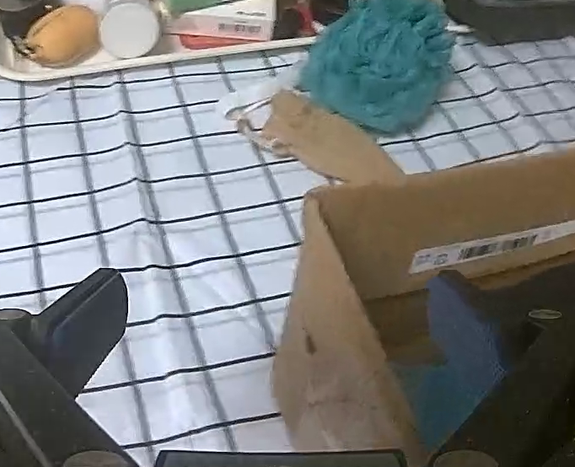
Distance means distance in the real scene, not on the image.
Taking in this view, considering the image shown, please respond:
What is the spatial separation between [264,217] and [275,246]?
0.027 m

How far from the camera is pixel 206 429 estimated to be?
0.346m

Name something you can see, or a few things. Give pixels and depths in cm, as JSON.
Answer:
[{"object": "checked table", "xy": [115, 183], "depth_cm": 45.3}, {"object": "tan cloth pouch", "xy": [327, 144], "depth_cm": 49.3}]

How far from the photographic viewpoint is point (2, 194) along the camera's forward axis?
16.85 inches

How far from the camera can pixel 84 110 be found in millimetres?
495

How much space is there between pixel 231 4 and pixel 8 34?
215 millimetres

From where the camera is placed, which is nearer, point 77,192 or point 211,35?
point 77,192

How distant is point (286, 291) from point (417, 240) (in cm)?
14.2

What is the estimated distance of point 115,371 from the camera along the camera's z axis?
0.359 m

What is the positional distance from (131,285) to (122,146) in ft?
0.432

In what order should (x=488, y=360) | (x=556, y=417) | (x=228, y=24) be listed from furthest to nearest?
(x=228, y=24) > (x=488, y=360) > (x=556, y=417)

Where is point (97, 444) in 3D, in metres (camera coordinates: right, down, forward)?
(-0.021, 0.025, 0.066)

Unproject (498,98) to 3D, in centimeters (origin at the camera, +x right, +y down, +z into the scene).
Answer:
(21.0, -12.9, 58.3)

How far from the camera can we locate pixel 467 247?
313 mm

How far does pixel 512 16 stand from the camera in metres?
0.604

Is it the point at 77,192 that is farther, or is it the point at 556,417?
the point at 77,192

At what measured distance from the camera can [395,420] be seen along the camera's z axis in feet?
0.652

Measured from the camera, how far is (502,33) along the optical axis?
626 millimetres
